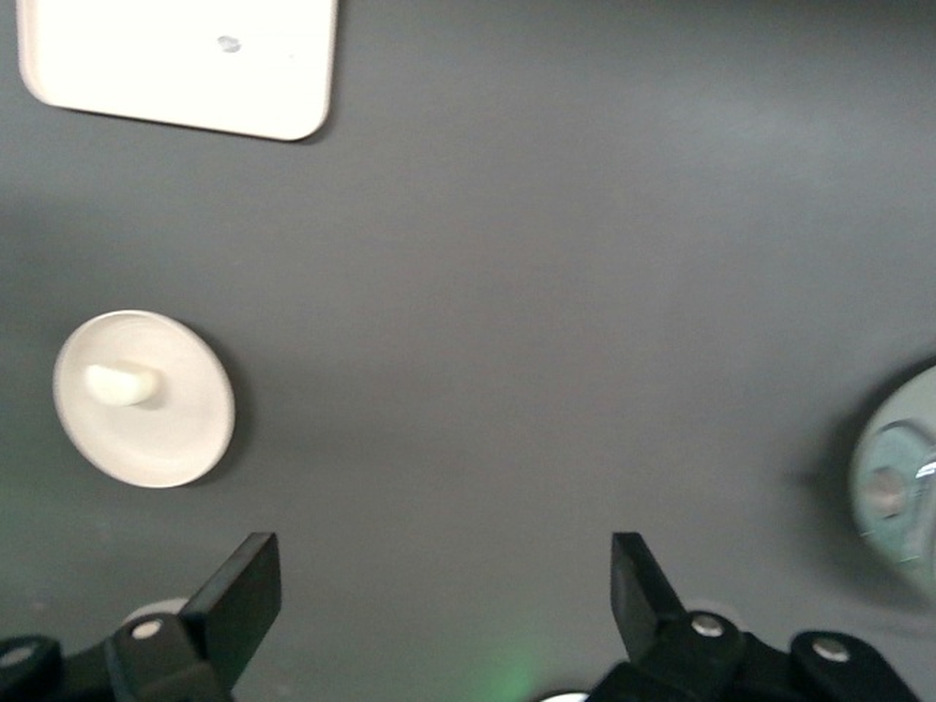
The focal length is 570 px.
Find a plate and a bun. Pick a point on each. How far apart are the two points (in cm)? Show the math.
Plate: at (176, 423), depth ≈ 61.8 cm
Bun: at (120, 383), depth ≈ 57.5 cm
Gap across the image ≈ 5.8 cm
Depth gap = 61.8 - 57.5 = 4.3 cm
Distance = √(gap across the image² + depth gap²) = √(5.8² + 4.3²) = 7.2 cm
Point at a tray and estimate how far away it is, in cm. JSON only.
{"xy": [176, 66], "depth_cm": 54.1}
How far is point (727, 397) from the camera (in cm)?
56.0
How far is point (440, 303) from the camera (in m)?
0.567
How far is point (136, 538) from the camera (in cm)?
66.5
